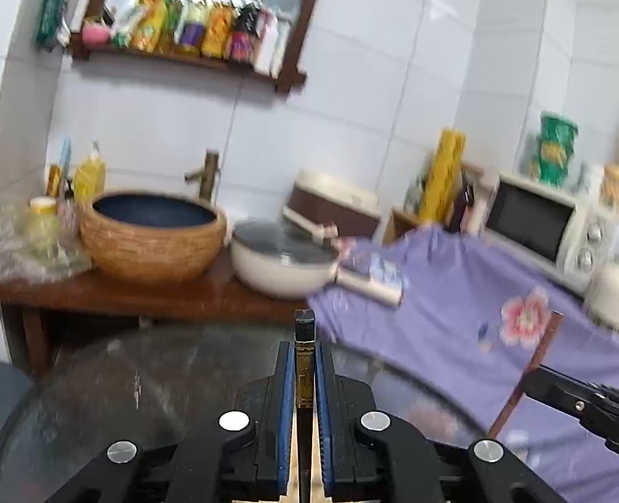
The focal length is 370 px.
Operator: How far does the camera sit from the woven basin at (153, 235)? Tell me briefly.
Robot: It's roughly 71.9 cm from the lens.
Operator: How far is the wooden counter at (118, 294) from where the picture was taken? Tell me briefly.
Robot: 71.9 cm.
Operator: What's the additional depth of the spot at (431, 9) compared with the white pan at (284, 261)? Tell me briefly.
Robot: Roughly 33.3 cm.
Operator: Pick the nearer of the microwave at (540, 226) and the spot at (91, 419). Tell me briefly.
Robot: The closer one is the spot at (91, 419).
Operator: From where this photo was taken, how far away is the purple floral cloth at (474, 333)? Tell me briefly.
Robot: Depth: 90.4 cm.
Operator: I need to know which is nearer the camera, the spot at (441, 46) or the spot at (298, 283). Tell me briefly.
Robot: It looks like the spot at (298, 283) is nearer.
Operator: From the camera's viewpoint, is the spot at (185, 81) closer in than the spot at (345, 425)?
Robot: no
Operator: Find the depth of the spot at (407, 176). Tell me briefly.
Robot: Roughly 142.7 cm from the viewpoint.
